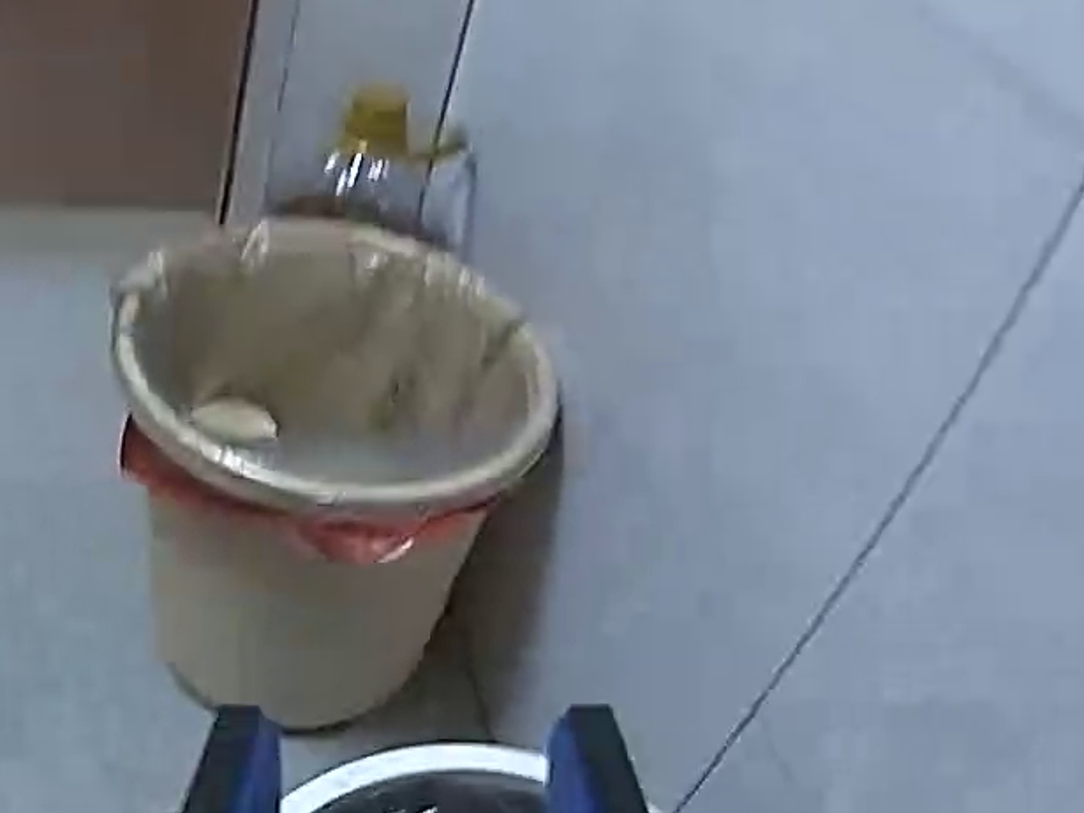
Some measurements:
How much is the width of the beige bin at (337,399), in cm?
23.2 centimetres.
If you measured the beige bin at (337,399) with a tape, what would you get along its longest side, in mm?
344 millimetres.
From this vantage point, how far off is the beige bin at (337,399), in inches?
32.0 inches.
